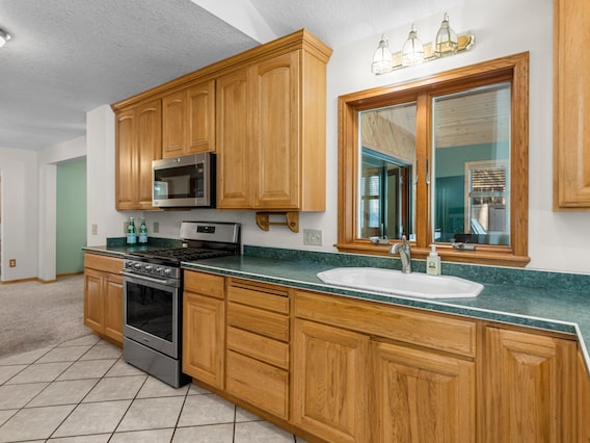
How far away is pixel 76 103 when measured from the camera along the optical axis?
141 inches

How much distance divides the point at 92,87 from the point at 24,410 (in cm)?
261

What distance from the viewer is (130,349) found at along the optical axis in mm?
2747

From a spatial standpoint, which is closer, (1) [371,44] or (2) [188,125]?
(1) [371,44]

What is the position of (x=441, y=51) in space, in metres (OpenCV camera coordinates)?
(0.80, -0.93, 1.84)

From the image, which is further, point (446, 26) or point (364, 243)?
point (364, 243)

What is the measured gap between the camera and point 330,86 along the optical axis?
2382 millimetres

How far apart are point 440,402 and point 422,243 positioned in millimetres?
942

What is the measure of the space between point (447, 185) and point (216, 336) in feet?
5.66

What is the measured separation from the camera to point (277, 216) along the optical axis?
2.64 m

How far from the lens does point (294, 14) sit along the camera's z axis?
7.07 ft

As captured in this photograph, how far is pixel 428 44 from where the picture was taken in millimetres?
1988

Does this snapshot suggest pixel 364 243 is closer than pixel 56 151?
Yes

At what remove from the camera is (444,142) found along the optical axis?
6.83 feet

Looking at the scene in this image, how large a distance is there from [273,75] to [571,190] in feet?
5.81

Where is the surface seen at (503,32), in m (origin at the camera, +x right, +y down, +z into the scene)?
(1.09, -0.99, 1.77)

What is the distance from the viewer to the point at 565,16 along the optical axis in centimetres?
139

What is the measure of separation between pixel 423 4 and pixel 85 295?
3782 mm

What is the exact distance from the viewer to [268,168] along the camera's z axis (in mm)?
2309

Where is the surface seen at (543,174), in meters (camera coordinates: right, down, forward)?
(1.24, -0.24, 1.68)

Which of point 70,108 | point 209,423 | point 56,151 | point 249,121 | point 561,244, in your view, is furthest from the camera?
point 56,151

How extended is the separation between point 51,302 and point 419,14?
5.45 m

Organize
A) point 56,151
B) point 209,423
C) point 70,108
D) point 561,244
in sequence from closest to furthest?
point 561,244
point 209,423
point 70,108
point 56,151
